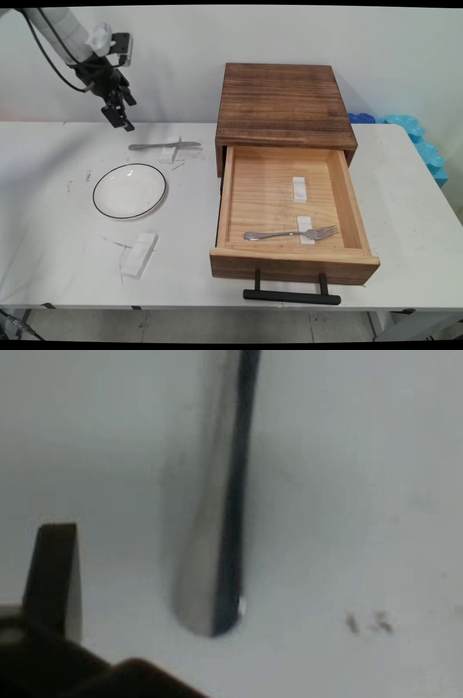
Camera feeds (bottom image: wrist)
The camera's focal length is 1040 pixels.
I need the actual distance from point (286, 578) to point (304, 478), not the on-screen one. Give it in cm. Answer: 3.3 cm
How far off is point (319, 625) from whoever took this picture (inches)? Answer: 13.4 in
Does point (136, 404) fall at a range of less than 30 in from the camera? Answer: yes
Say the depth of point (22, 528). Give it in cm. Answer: 34.2 cm
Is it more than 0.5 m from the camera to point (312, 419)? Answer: no
